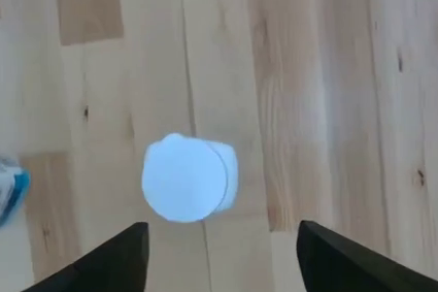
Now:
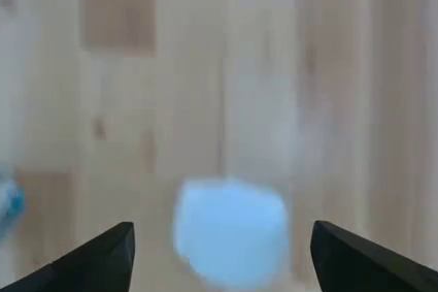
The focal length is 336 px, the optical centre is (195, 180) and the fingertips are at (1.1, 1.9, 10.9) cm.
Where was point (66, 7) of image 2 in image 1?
[44, 9]
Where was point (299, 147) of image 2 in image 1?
[260, 105]
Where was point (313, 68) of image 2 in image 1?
[267, 30]
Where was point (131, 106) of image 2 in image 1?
[108, 88]
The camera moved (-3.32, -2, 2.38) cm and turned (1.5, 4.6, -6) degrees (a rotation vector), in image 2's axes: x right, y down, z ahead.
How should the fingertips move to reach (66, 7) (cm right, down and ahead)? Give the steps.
Match in image 1: (44, 9)
Lens distortion: small
Corrected for the turn = (44, 9) rotated by (-1.5, -4.6, 6) degrees = (32, -3)
Disparity in x = 32 − 66 = -34 px
Pixels from centre = 32 − 195 = -163 px
Depth = (focal length × move right − pixels from centre × move ahead) / disparity = (336 × (-3.32) − (-163) × 2.38) / (-34) = (-1115.52 − (-387.94)) / (-34) = -727.58 / (-34) = 21.4 cm
Right of the camera = (x − centre x) × depth / focal length = (66 − 195) × 21.4 / 336 = -8.2 cm
Down from the camera = (y − centre y) × depth / focal length = (7 − 180) × 21.4 / 336 = -11.0 cm
Offset = (right, down, depth) − fingertips = (-8.2, -11.0, 21.4) − (1.1, 1.9, 10.9) = (-9.3, -12.9, 10.5) cm
Is that point where the fingertips would close? no
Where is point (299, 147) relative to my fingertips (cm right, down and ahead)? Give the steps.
Match in image 1: (260, 105)
Lens distortion: small
Corrected for the turn = (260, 105) rotated by (-1.5, -4.6, 6) degrees = (239, 121)
Disparity in x = 239 − 299 = -60 px
Pixels from centre = 239 − 195 = 44 px
Depth = (focal length × move right − pixels from centre × move ahead) / disparity = (336 × (-3.32) − 44 × 2.38) / (-60) = (-1115.52 − 104.72) / (-60) = -1220.24 / (-60) = 20.3 cm
Right of the camera = (x − centre x) × depth / focal length = (299 − 195) × 20.3 / 336 = 6.3 cm
Down from the camera = (y − centre y) × depth / focal length = (147 − 180) × 20.3 / 336 = -2.0 cm
Offset = (right, down, depth) − fingertips = (6.3, -2.0, 20.3) − (1.1, 1.9, 10.9) = (5.2, -3.9, 9.4) cm
Is that point where the fingertips would close? no
